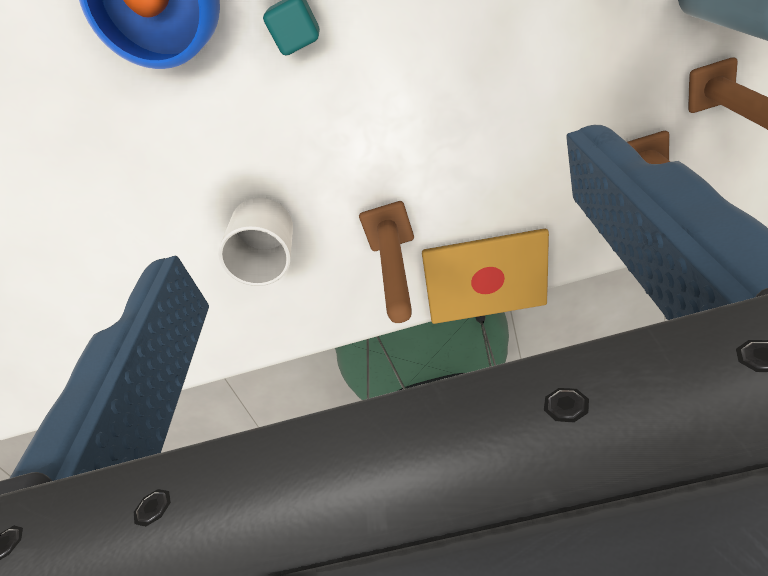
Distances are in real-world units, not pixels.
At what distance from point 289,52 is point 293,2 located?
4.2 centimetres

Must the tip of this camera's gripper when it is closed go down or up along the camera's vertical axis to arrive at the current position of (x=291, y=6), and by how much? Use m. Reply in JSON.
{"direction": "up", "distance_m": 0.231}

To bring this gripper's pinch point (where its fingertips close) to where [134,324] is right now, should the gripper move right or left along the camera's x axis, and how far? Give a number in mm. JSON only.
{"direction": "left", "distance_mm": 57}

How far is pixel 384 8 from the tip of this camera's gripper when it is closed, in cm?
44.0

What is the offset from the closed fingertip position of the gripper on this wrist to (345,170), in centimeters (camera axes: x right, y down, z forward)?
(-4.1, -11.6, 45.5)

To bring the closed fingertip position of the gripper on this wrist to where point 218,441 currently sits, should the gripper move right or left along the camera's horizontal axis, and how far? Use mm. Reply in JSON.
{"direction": "left", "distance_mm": 19}

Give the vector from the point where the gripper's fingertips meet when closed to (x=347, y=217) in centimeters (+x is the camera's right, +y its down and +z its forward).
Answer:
(-4.1, -6.7, 49.0)

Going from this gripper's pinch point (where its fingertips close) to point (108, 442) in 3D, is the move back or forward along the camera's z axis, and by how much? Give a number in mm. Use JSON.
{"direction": "back", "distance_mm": 47}

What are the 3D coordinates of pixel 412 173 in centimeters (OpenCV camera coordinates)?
(3.3, -13.1, 61.5)

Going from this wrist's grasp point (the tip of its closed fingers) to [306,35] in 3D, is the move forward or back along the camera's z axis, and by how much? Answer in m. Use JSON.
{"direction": "forward", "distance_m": 0.335}

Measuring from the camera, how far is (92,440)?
101 mm

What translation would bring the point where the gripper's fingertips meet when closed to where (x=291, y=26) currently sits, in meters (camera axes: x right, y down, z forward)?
(-0.080, -0.218, 0.329)

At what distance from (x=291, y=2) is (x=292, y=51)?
41mm

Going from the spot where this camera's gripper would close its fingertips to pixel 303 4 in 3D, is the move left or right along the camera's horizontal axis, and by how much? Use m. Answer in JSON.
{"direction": "left", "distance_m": 0.068}

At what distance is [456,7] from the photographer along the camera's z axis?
517mm

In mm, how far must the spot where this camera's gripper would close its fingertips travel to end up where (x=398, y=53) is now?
444

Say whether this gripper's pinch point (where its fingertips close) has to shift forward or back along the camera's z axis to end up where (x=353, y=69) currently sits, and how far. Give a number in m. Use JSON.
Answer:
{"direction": "forward", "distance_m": 0.392}

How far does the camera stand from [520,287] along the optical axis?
27.90 inches

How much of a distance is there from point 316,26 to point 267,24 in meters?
0.045

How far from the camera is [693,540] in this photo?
0.044 meters
